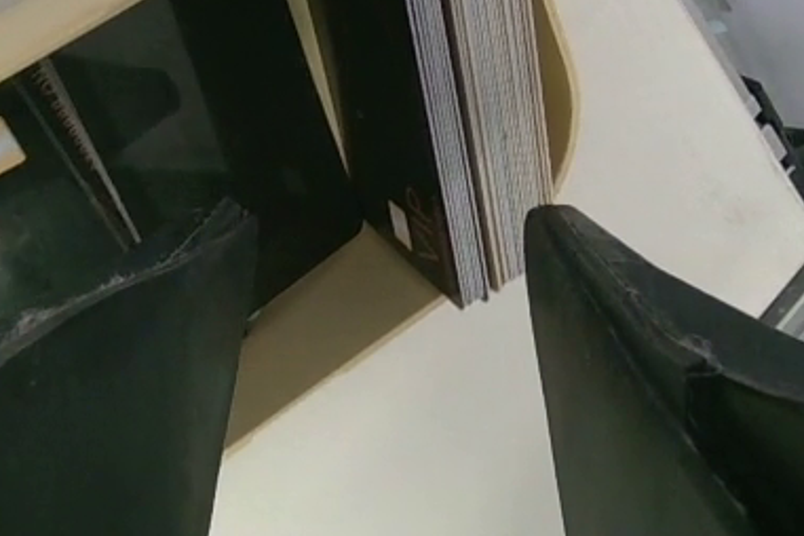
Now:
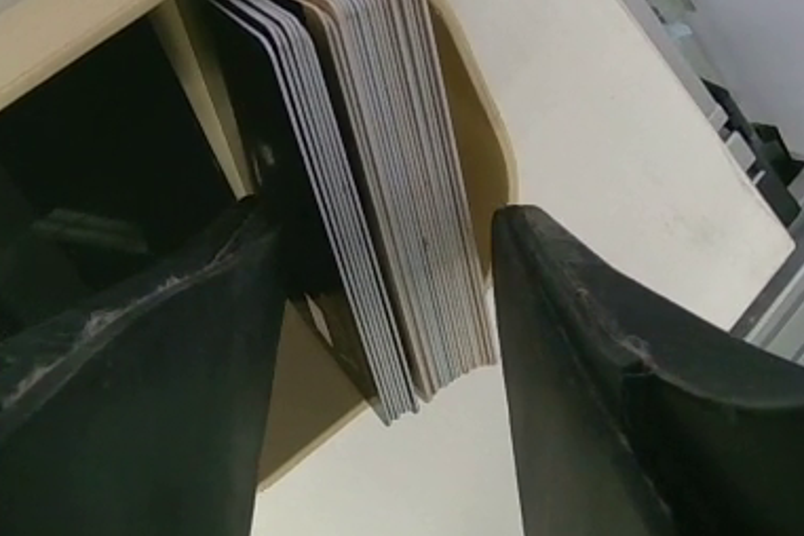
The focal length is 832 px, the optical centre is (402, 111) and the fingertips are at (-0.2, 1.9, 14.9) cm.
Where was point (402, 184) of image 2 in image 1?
[490, 78]
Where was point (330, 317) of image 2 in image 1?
[412, 210]
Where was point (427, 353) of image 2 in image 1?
[501, 241]
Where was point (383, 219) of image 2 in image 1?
[473, 108]
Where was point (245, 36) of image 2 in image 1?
out of view
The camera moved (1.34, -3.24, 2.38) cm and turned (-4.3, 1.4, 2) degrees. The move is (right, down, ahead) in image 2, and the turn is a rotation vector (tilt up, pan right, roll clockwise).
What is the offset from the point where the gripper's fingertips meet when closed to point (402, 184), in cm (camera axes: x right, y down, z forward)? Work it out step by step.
In image 1: (490, 78)
Lens distortion: small
Without the rotation = (490, 78) rotated by (4.3, -1.4, -2) degrees = (468, 13)
Parallax in y = 13 - 184 = -171 px
Pixels from centre = 13 - 111 = -98 px
Depth = (focal length * move down - pixels from centre * move ahead) / parallax = (832 * (-3.24) - (-98) * 2.38) / (-171) = (-2695.68 - (-233.24)) / (-171) = -2462.44 / (-171) = 14.4 cm
Right of the camera = (x - centre x) * depth / focal length = (402 - 402) * 14.4 / 832 = 0.0 cm
Down from the camera = (y - centre y) * depth / focal length = (184 - 111) * 14.4 / 832 = 1.3 cm
Offset = (right, down, depth) - fingertips = (0.0, 1.3, 14.4) - (-0.2, 1.9, 14.9) = (0.2, -0.6, -0.5) cm
Between the fingers? yes
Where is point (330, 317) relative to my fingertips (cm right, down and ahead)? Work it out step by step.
In image 1: (412, 210)
Lens distortion: small
Without the rotation = (412, 210) rotated by (4.3, -1.4, -2) degrees = (394, 147)
Parallax in y = 147 - 317 = -170 px
Pixels from centre = 147 - 111 = 36 px
Depth = (focal length * move down - pixels from centre * move ahead) / parallax = (832 * (-3.24) - 36 * 2.38) / (-170) = (-2695.68 - 85.68) / (-170) = -2781.36 / (-170) = 16.4 cm
Right of the camera = (x - centre x) * depth / focal length = (330 - 402) * 16.4 / 832 = -1.4 cm
Down from the camera = (y - centre y) * depth / focal length = (317 - 111) * 16.4 / 832 = 4.1 cm
Offset = (right, down, depth) - fingertips = (-1.4, 4.1, 16.4) - (-0.2, 1.9, 14.9) = (-1.2, 2.2, 1.5) cm
Between the fingers? no
